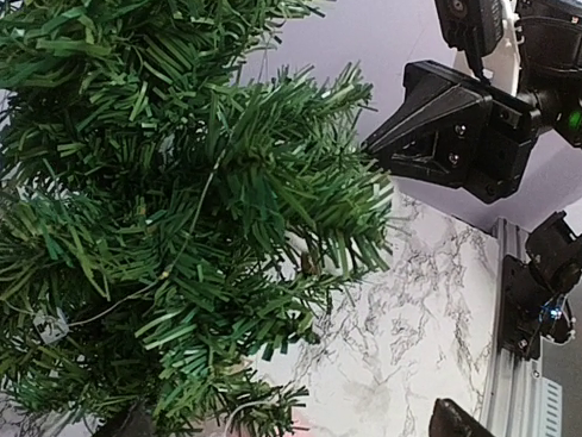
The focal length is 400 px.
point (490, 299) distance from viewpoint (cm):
52.2
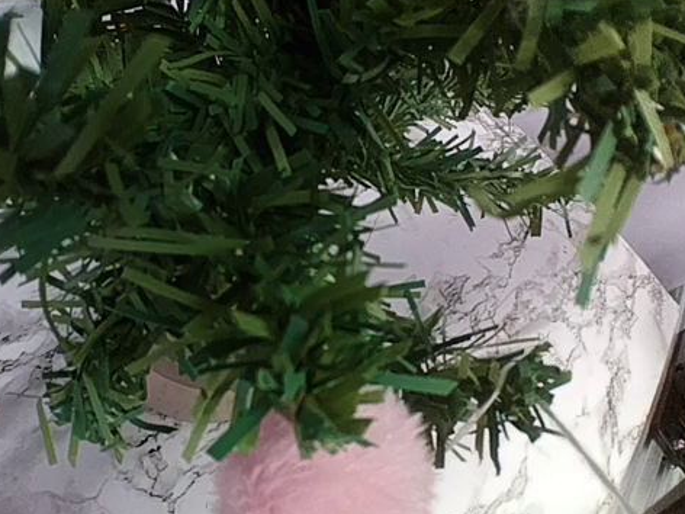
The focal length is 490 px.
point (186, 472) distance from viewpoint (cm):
21.5
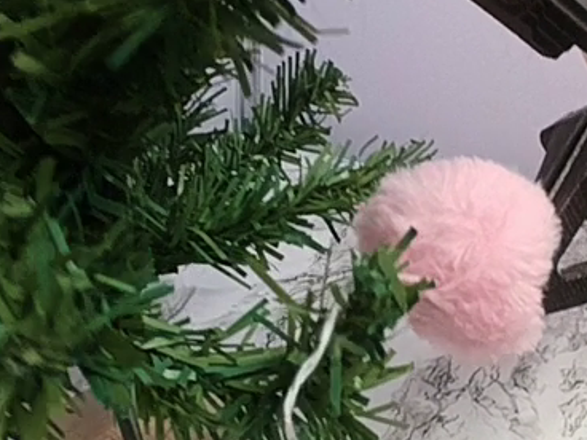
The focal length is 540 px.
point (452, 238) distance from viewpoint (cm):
12.6
